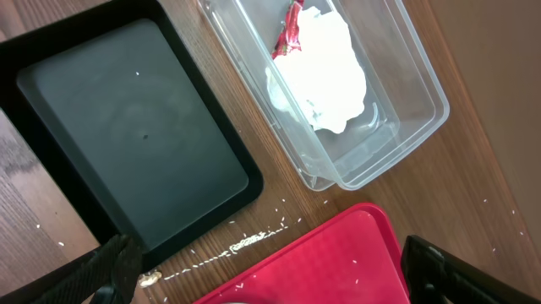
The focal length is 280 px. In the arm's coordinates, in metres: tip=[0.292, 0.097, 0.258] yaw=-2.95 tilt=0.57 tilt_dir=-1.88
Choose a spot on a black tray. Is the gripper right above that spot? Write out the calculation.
Black tray: at (113, 110)
Where the gripper would land: (206, 186)
Error right in the image ≈ -0.110 m
Error up in the image ≈ 0.091 m
Image right, in the arm's axes = (cos(yaw), sin(yaw)) = (cos(-2.95), sin(-2.95)) = (-0.982, -0.190)
Image up, in the arm's axes = (-sin(yaw), cos(yaw)) = (0.190, -0.982)
Move = error right · image right + error up · image up = -0.110 · (-0.982, -0.190) + 0.091 · (0.190, -0.982) = (0.125, -0.068) m
Goal = tip + move = (0.292, 0.097) + (0.125, -0.068) = (0.417, 0.029) m
Length of the move = √(0.125² + (-0.068)²) = 0.142 m
Lined up (within 0.02 m)? 0.142 ≥ 0.02, so no
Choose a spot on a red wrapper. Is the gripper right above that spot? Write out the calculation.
Red wrapper: at (288, 43)
Where the gripper would land: (206, 186)
Error right in the image ≈ 0.100 m
Error up in the image ≈ 0.188 m
Image right, in the arm's axes = (cos(yaw), sin(yaw)) = (cos(-2.95), sin(-2.95)) = (-0.982, -0.190)
Image up, in the arm's axes = (-sin(yaw), cos(yaw)) = (0.190, -0.982)
Move = error right · image right + error up · image up = 0.100 · (-0.982, -0.190) + 0.188 · (0.190, -0.982) = (-0.062, -0.204) m
Goal = tip + move = (0.292, 0.097) + (-0.062, -0.204) = (0.230, -0.107) m
Length of the move = √((-0.062)² + (-0.204)²) = 0.213 m
Lined up (within 0.02 m)? 0.213 ≥ 0.02, so no
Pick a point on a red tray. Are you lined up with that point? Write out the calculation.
Red tray: at (336, 267)
Where the gripper would land: (206, 186)
Error right in the image ≈ 0.190 m
Error up in the image ≈ -0.123 m
Image right, in the arm's axes = (cos(yaw), sin(yaw)) = (cos(-2.95), sin(-2.95)) = (-0.982, -0.190)
Image up, in the arm's axes = (-sin(yaw), cos(yaw)) = (0.190, -0.982)
Move = error right · image right + error up · image up = 0.190 · (-0.982, -0.190) + (-0.123) · (0.190, -0.982) = (-0.210, 0.085) m
Goal = tip + move = (0.292, 0.097) + (-0.210, 0.085) = (0.082, 0.182) m
Length of the move = √((-0.210)² + 0.085²) = 0.227 m
Lined up (within 0.02 m)? 0.227 ≥ 0.02, so no
